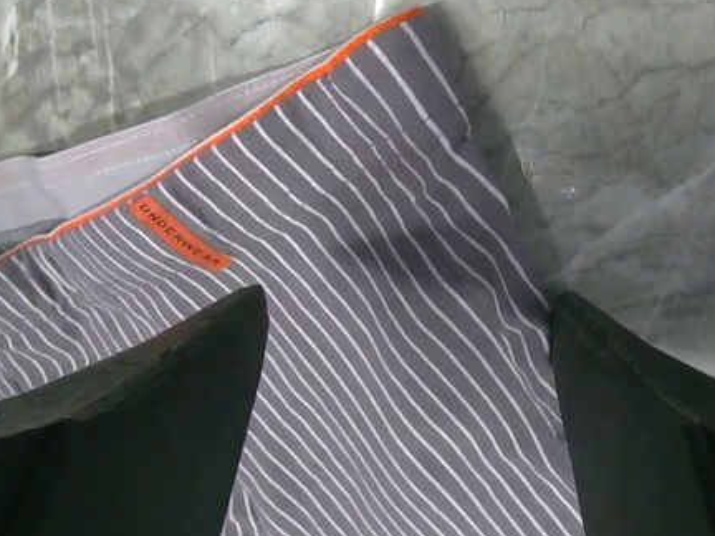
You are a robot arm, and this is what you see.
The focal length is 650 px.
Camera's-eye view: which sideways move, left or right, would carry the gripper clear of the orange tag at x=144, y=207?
right
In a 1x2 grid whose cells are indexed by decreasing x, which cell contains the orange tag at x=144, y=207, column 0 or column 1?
column 1
